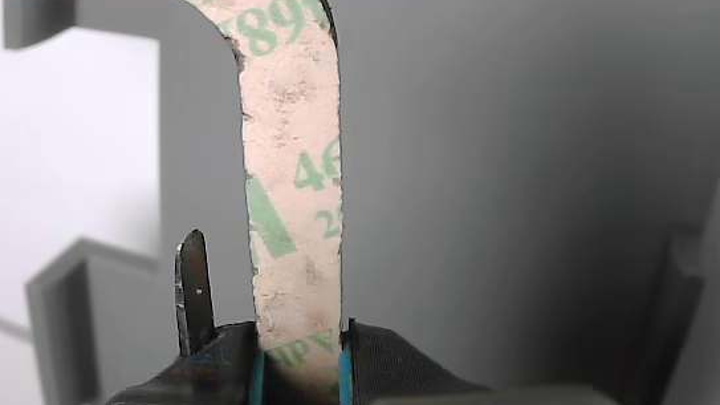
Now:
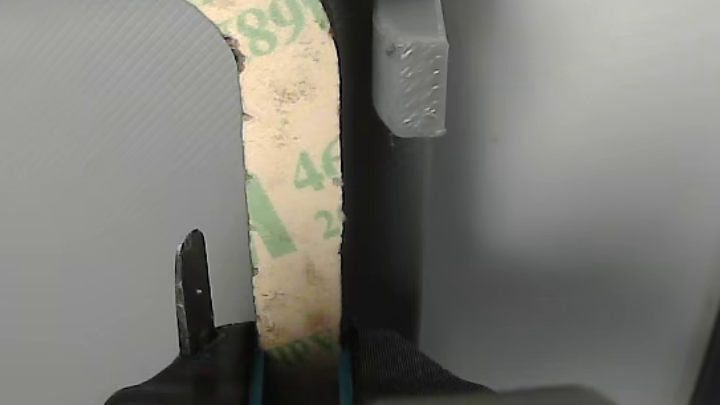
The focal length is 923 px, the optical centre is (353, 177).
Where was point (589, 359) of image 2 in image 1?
out of view
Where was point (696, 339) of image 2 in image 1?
out of view
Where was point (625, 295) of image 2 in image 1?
out of view
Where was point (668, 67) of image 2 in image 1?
out of view
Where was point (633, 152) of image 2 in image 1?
out of view
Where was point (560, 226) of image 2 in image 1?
out of view
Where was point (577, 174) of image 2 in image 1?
out of view
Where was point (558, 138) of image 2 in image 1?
out of view
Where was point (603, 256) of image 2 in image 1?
out of view
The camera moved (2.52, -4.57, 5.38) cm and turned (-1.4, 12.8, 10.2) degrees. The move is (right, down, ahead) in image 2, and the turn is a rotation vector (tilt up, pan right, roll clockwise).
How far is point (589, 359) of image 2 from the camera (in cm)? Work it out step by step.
In image 1: out of view, so can't triangulate
Depth by eye ≈ 21.5 cm
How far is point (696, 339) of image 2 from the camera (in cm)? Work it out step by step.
In image 1: out of view, so can't triangulate
Depth by eye ≈ 21.2 cm
